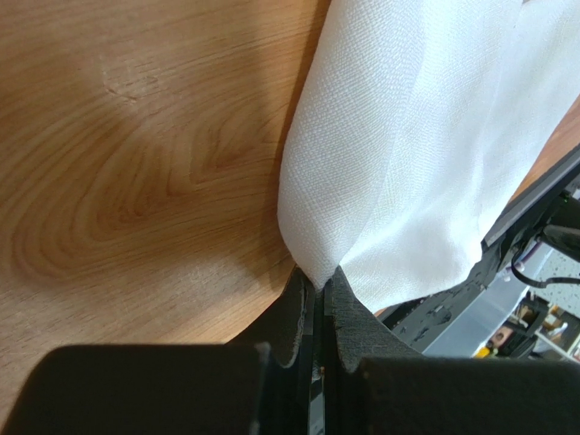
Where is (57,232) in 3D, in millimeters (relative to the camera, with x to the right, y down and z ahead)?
(-51, 3, 90)

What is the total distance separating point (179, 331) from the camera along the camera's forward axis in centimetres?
13.6

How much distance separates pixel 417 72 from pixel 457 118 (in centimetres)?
4.4

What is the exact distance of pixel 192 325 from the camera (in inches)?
5.47

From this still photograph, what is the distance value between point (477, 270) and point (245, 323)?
30.4 cm

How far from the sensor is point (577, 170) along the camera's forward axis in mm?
451

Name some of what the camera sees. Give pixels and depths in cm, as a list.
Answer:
- cloth [420, 136]: 14.8 cm

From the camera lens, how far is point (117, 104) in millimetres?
83

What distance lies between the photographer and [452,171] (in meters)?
0.184

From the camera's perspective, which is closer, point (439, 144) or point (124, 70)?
point (124, 70)

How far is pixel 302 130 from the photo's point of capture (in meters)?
0.114

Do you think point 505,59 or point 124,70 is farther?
point 505,59

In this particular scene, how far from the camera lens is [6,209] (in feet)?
0.264

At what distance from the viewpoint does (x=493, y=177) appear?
227 mm

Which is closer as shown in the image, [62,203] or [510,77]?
[62,203]

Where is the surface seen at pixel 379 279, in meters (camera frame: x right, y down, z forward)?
(0.040, 0.028, 0.173)

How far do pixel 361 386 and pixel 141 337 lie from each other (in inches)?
4.17

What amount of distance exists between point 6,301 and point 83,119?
4.5 cm
